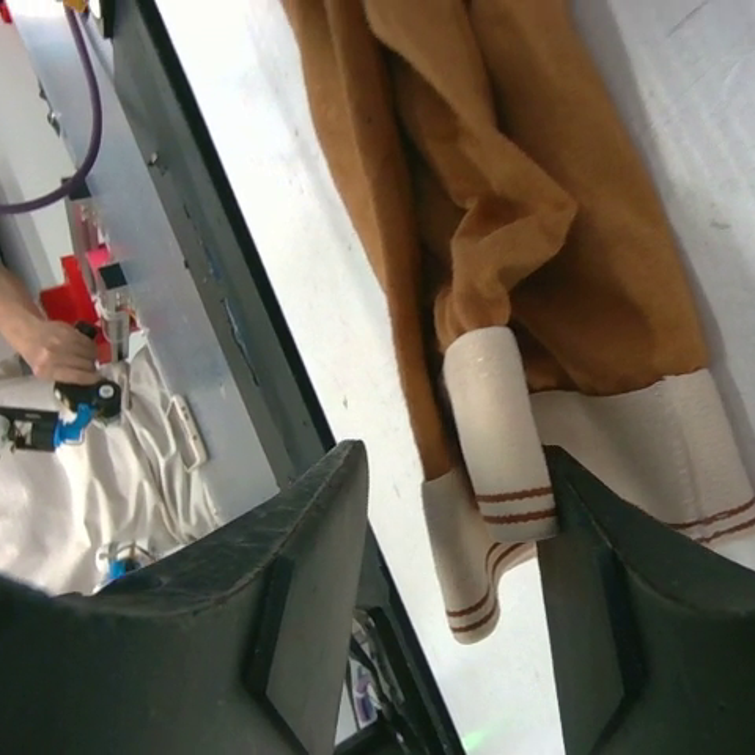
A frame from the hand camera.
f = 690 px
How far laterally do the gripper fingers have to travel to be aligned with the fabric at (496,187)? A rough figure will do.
1 centimeter right
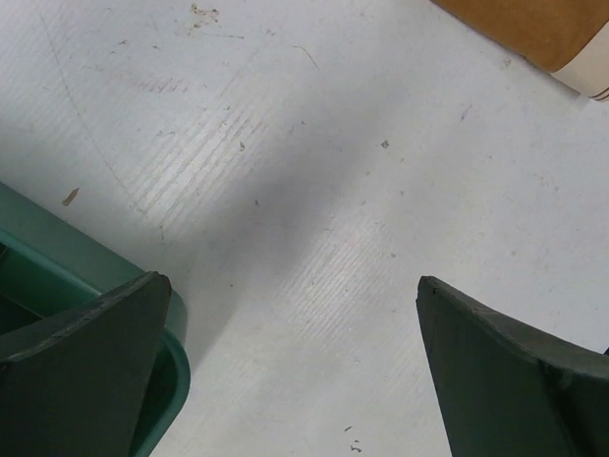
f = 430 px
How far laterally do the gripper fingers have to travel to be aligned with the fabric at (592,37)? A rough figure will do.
17 centimeters right
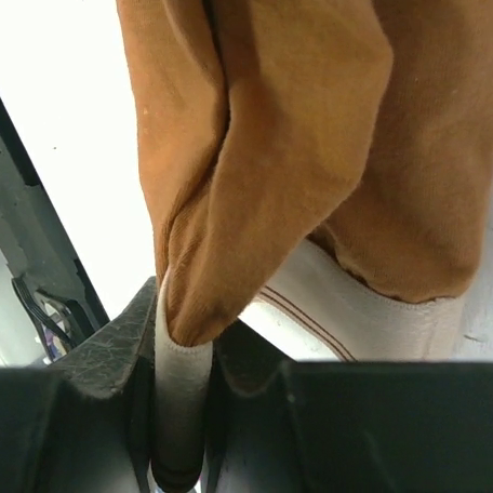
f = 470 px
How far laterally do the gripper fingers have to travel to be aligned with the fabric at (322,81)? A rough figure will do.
3 centimeters right
